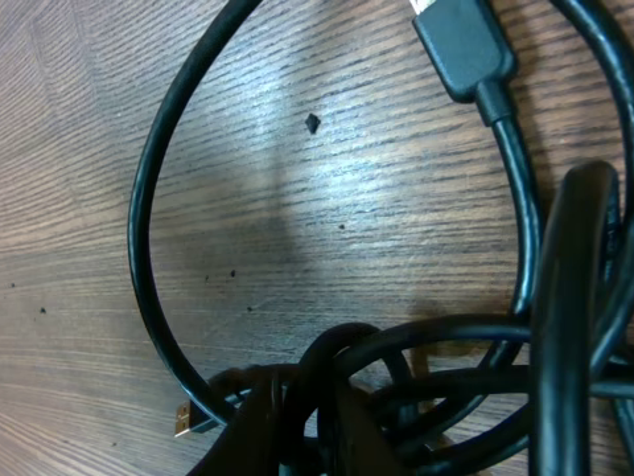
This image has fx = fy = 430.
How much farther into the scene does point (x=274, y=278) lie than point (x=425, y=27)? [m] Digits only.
0.048

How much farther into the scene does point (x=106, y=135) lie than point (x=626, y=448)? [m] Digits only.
0.081

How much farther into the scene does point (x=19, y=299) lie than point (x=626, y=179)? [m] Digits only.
0.174

